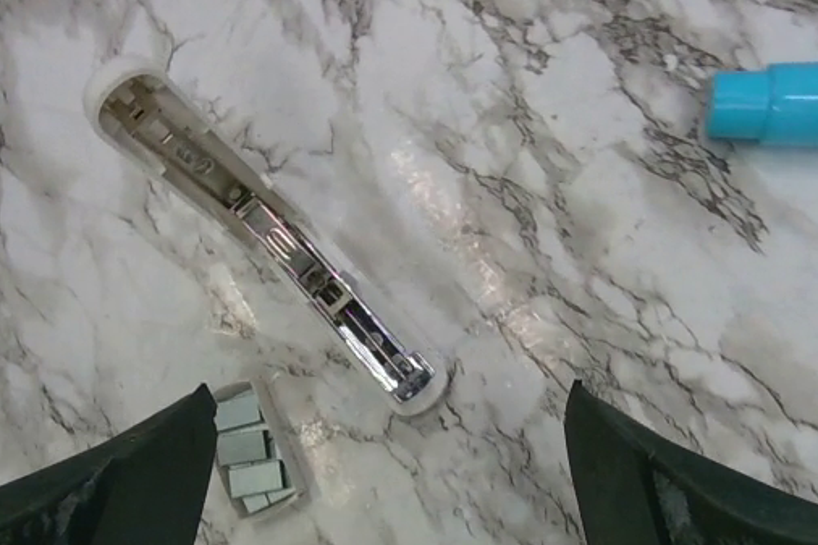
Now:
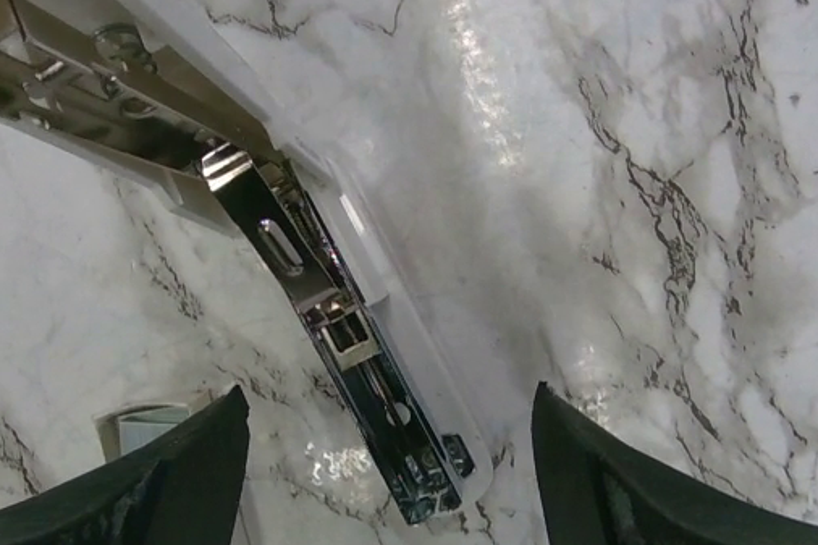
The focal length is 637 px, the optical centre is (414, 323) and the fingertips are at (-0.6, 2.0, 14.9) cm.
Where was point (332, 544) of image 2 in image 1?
[360, 466]
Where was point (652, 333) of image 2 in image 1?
[522, 264]
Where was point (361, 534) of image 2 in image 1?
[378, 452]
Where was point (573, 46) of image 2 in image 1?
[427, 129]
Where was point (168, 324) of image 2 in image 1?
[234, 347]
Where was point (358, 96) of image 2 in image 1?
[320, 189]
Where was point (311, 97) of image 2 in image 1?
[295, 197]
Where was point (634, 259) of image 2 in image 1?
[497, 225]
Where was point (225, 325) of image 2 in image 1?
[267, 337]
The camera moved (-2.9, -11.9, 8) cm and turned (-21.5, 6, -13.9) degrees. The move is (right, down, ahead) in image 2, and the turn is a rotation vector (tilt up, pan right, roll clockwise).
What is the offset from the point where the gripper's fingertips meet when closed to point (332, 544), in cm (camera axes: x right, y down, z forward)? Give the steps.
Match in image 1: (360, 466)
Lens distortion: small
Corrected for the turn = (360, 466) rotated by (21.5, -6, 13.9) degrees = (289, 201)
Shift in y = 201 - 544 = -343 px
Pixels from centre = 201 - 323 = -122 px
Depth = (focal length * move down - pixels from centre * move ahead) / shift = (637 * (-11.9) - (-122) * 8) / (-343) = (-7580.3 - (-976)) / (-343) = -6604.3 / (-343) = 19.3 cm
Right of the camera = (x - centre x) * depth / focal length = (332 - 414) * 19.3 / 637 = -2.5 cm
Down from the camera = (y - centre y) * depth / focal length = (544 - 323) * 19.3 / 637 = 6.7 cm
From the fingertips = (right, down, depth) - fingertips = (-2.5, 6.7, 19.3) - (-0.6, 2.0, 14.9) = (-1.9, 4.7, 4.4) cm
Is that point where the fingertips would close? no
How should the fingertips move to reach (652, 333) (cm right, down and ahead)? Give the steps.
Match in image 1: (522, 264)
Lens distortion: small
Corrected for the turn = (522, 264) rotated by (21.5, -6, 13.9) degrees = (505, 30)
Shift in y = 30 - 333 = -303 px
Pixels from centre = 30 - 323 = -293 px
Depth = (focal length * move down - pixels from centre * move ahead) / shift = (637 * (-11.9) - (-293) * 8) / (-303) = (-7580.3 - (-2344)) / (-303) = -5236.3 / (-303) = 17.3 cm
Right of the camera = (x - centre x) * depth / focal length = (652 - 414) * 17.3 / 637 = 6.5 cm
Down from the camera = (y - centre y) * depth / focal length = (333 - 323) * 17.3 / 637 = 0.3 cm
From the fingertips = (right, down, depth) - fingertips = (6.5, 0.3, 17.3) - (-0.6, 2.0, 14.9) = (7.1, -1.7, 2.4) cm
Is that point where the fingertips would close? no
